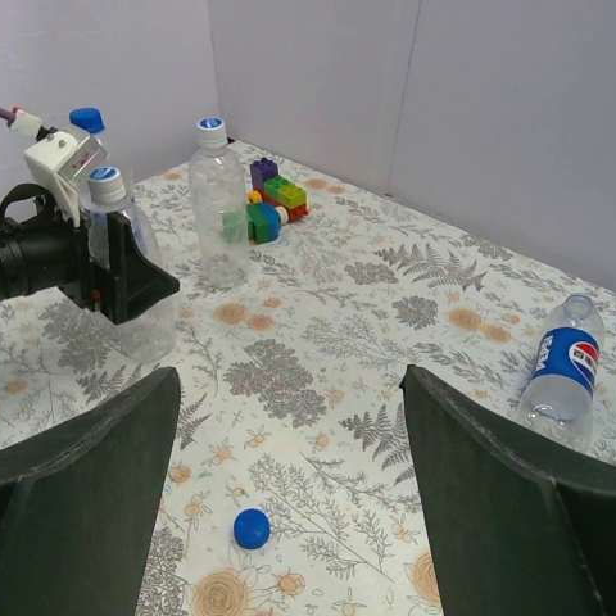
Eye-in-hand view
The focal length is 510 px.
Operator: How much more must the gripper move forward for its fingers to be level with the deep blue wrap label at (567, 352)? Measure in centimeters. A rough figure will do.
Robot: For the fingertips to be even with the deep blue wrap label at (567, 352), the arm must advance 21 centimeters.
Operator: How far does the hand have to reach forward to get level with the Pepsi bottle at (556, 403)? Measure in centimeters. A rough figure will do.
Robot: The Pepsi bottle at (556, 403) lies ahead of the gripper tips, along the gripper axis, by 15 centimeters.
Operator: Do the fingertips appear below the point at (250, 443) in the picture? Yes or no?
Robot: No.
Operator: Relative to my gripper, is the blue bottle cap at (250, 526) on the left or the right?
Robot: From the hand's current position, the blue bottle cap at (250, 526) is to the left.
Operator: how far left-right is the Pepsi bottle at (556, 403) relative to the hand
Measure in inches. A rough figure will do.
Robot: With respect to the gripper tips, the lateral displacement of the Pepsi bottle at (556, 403) is 9 inches to the right.
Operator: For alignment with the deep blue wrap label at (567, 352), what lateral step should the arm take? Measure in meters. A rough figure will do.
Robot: Measured left/right from the fingertips, the deep blue wrap label at (567, 352) sits 0.27 meters to the right.
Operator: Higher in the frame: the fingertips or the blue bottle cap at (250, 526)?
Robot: The fingertips are higher in the frame.
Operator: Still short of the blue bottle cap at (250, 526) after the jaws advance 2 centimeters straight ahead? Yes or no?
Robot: Yes
